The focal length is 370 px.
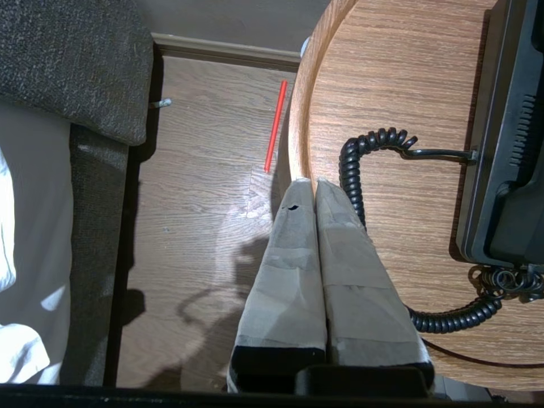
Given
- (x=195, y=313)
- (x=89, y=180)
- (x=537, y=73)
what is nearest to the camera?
(x=537, y=73)

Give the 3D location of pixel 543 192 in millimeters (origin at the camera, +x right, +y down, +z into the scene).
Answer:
(174, -7, 229)

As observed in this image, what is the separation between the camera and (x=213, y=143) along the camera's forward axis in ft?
2.967

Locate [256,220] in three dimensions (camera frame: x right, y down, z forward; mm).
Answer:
(-38, 41, 893)

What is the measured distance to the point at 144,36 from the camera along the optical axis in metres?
0.714

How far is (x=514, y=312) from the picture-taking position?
0.294 m

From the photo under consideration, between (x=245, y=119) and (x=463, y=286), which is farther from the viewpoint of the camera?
(x=245, y=119)

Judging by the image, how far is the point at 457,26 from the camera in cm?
30.1

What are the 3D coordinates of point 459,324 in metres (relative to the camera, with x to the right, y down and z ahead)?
(0.148, 0.095, 0.281)

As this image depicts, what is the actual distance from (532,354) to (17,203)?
54.1 centimetres

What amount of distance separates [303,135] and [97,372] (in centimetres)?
66.6

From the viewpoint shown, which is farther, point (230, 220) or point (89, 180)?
point (230, 220)

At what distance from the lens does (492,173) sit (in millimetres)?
258

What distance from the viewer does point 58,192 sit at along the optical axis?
0.507m

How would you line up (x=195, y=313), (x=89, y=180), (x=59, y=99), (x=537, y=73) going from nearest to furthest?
1. (x=537, y=73)
2. (x=59, y=99)
3. (x=89, y=180)
4. (x=195, y=313)

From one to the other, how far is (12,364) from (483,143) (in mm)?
458

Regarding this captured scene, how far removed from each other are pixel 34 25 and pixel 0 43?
5.7 centimetres

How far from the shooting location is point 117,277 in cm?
86.8

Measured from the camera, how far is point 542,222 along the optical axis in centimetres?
23.0

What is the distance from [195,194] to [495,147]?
723mm

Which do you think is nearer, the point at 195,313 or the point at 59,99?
the point at 59,99

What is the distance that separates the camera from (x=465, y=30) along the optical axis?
0.301m

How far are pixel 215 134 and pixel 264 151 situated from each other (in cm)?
12.8
